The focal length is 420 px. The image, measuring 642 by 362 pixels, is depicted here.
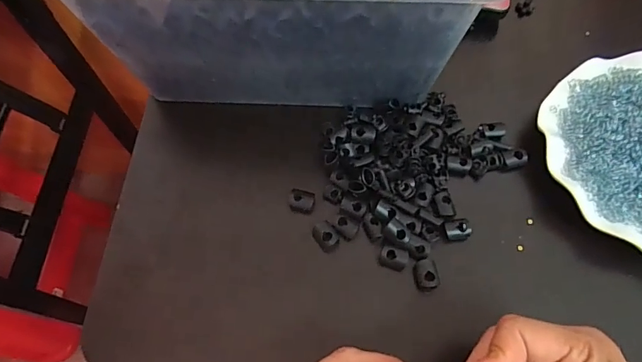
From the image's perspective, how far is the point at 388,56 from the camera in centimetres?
30.4

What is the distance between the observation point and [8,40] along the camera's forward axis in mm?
673

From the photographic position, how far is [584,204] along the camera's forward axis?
0.312 m

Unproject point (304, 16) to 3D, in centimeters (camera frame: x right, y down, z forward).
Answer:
(-1.1, -10.7, 27.7)

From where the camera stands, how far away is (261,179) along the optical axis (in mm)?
356

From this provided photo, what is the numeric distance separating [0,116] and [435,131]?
21.94 inches

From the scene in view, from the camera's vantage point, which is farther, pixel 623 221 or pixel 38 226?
pixel 38 226

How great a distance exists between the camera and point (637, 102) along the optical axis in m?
0.332

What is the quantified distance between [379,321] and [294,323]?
0.060m

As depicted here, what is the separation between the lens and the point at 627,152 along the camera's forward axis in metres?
0.317

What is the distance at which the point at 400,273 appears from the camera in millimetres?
316

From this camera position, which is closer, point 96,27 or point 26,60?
point 96,27

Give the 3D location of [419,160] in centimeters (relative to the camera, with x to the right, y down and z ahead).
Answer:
(7.9, -1.6, 33.9)

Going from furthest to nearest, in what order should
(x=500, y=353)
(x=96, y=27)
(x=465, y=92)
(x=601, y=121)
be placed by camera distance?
1. (x=465, y=92)
2. (x=601, y=121)
3. (x=96, y=27)
4. (x=500, y=353)

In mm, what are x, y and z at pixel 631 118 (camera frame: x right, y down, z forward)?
(240, -49, 326)

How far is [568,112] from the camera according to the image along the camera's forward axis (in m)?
0.344

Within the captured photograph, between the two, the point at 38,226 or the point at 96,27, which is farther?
the point at 38,226

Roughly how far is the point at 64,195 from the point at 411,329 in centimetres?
54.7

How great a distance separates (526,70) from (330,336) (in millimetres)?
296

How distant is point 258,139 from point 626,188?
0.954 feet

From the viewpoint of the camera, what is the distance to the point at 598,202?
312 millimetres

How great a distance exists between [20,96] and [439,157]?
22.27 inches

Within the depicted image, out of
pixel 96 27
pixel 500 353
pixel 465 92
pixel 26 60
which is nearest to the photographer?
pixel 500 353
